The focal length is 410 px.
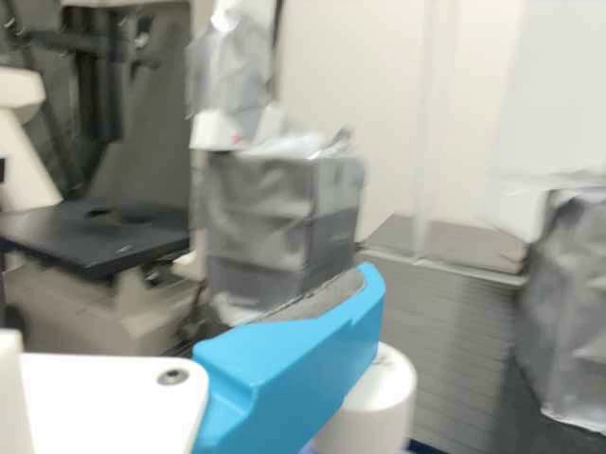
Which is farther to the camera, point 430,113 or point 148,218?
point 148,218

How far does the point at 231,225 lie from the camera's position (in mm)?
291

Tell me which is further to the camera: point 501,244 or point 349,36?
point 349,36

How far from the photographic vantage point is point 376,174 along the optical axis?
1053mm

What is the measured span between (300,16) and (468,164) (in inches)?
22.37

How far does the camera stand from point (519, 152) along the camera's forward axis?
42.8cm

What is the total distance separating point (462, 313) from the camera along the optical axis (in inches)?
12.67

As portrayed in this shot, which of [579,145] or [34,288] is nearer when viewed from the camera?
[579,145]

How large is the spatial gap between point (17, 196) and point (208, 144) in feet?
0.91

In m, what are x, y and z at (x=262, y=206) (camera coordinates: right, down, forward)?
(-0.030, -0.013, 0.276)

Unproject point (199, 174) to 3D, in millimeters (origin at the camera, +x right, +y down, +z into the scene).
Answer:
(-80, -39, 307)

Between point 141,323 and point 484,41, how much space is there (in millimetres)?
875

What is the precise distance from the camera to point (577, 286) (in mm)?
196

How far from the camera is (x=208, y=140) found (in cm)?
26.7

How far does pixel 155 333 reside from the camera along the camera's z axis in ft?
1.13

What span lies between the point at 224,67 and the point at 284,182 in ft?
0.27

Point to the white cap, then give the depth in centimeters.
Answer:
(381, 395), 16.2 centimeters

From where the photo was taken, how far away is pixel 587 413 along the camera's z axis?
20.5cm
